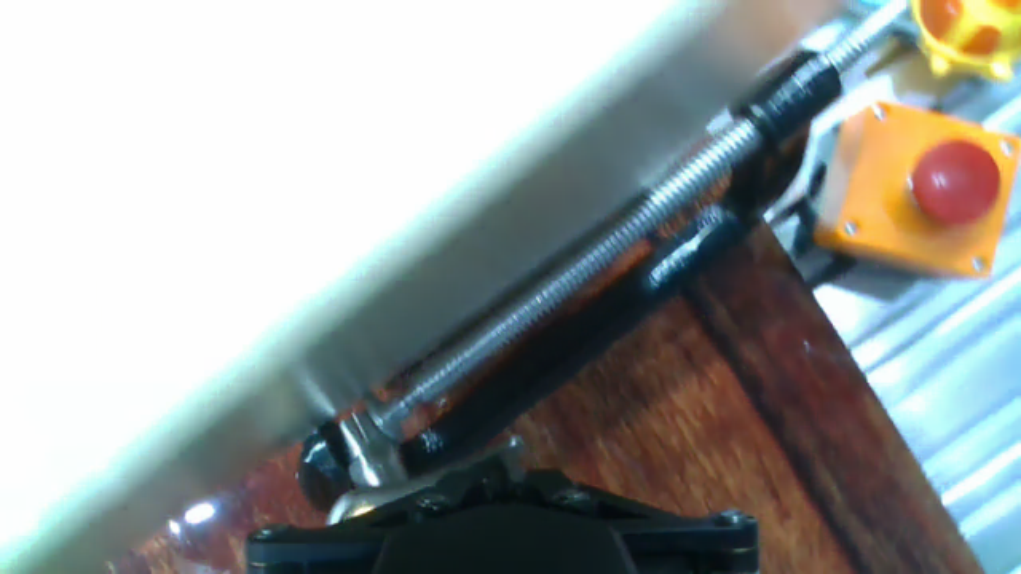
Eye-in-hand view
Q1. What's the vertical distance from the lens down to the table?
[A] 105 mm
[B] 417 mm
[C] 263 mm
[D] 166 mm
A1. [B] 417 mm

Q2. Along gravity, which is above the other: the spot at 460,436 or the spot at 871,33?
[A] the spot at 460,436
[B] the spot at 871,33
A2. [B] the spot at 871,33

